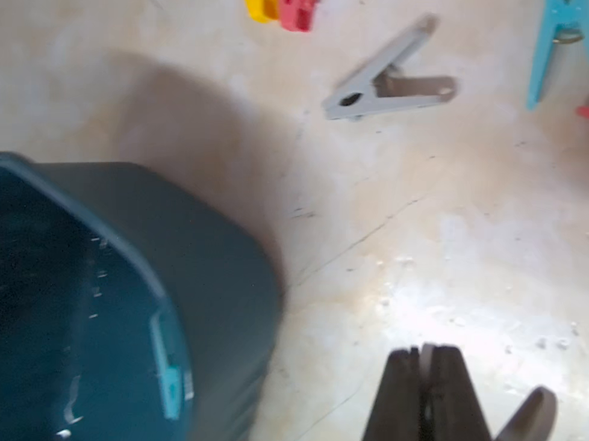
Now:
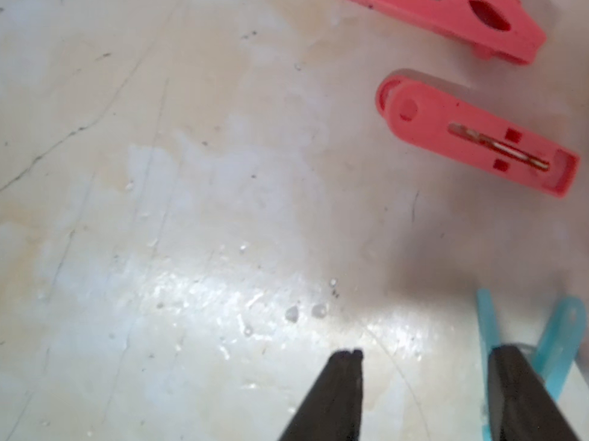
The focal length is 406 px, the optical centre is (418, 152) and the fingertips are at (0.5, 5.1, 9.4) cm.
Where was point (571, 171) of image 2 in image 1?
out of view
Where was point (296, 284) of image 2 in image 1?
[545, 320]
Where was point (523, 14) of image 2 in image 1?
out of view
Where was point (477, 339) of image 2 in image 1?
out of view
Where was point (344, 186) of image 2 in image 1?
[584, 252]
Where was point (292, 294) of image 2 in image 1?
[542, 327]
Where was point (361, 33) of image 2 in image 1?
out of view
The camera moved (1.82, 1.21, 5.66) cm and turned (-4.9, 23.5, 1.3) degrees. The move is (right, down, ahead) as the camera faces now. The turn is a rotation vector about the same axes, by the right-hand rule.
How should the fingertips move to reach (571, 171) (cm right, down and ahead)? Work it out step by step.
Same point in image 1: out of view, so can't triangulate
Depth: about 11.0 cm
Right of the camera = (x - centre x) * depth / focal length = (571 - 418) * 11.0 / 406 = 4.1 cm
Down from the camera = (y - centre y) * depth / focal length = (171 - 152) * 11.0 / 406 = 0.5 cm
From the fingertips = (right, down, depth) - fingertips = (4.1, 0.5, 11.0) - (0.5, 5.1, 9.4) = (3.6, -4.6, 1.6) cm
Would closing now pinch that exact spot? no
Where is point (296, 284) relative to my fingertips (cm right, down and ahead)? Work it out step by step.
Same point in image 1: (545, 320)
Lens distortion: small
Without the rotation = (545, 320) rotated by (4.9, -23.5, -1.3) degrees = (376, 274)
Parallax in x = 376 - 296 = 80 px
Pixels from centre = 376 - 418 = -42 px
Depth = (focal length * move right - pixels from centre * move ahead) / parallax = (406 * 1.82 - (-42) * 5.66) / 80 = (738.92 - (-237.72)) / 80 = 976.64 / 80 = 12.2 cm
Right of the camera: about -3.7 cm
Down from the camera: about 3.7 cm
From the fingertips = (right, down, depth) - fingertips = (-3.7, 3.7, 12.2) - (0.5, 5.1, 9.4) = (-4.2, -1.4, 2.8) cm
Would closing now pinch that exact spot? no
